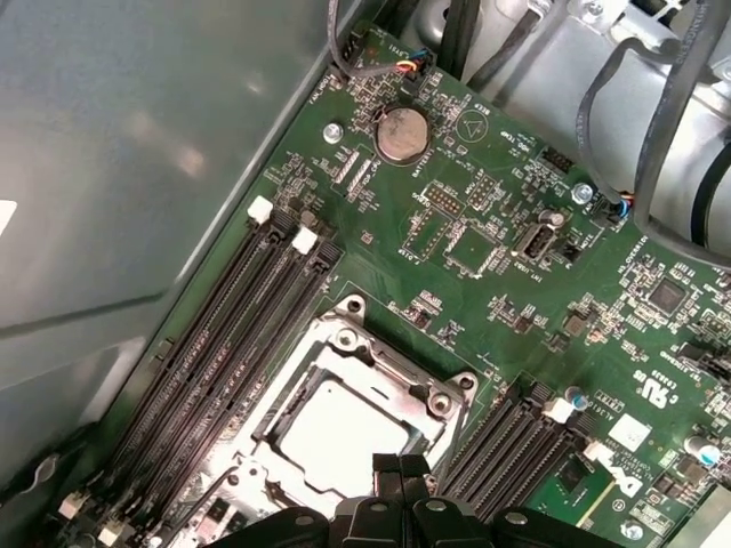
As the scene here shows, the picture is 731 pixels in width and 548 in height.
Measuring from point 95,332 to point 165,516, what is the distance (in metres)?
0.10

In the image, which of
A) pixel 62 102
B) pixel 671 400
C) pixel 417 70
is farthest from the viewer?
pixel 671 400

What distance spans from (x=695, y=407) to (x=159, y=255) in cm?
21.5

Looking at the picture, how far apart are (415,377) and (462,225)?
0.209 feet

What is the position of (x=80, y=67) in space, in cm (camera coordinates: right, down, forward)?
(-5.1, -3.8, 8.0)

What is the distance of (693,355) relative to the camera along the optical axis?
0.17m

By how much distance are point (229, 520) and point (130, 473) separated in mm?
48

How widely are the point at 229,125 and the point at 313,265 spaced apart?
57 millimetres

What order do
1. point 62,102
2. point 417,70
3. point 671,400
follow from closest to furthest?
1. point 62,102
2. point 417,70
3. point 671,400

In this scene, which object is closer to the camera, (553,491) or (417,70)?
(417,70)

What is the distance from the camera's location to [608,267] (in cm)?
17.9

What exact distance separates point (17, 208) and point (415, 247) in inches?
5.12

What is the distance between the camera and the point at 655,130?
0.12 metres

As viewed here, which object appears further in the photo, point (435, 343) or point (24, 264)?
point (435, 343)

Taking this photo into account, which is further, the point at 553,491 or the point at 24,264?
the point at 553,491

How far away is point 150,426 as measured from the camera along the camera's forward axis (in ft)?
0.64

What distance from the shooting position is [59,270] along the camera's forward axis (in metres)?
0.11

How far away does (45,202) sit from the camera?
0.09 m

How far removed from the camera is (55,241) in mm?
103

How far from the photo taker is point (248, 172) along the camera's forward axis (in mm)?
178

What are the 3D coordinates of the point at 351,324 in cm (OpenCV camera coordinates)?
(-0.6, 1.8, 18.1)

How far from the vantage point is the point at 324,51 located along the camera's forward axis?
171mm

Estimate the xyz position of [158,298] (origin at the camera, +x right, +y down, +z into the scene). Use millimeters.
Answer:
(-81, 7, 176)
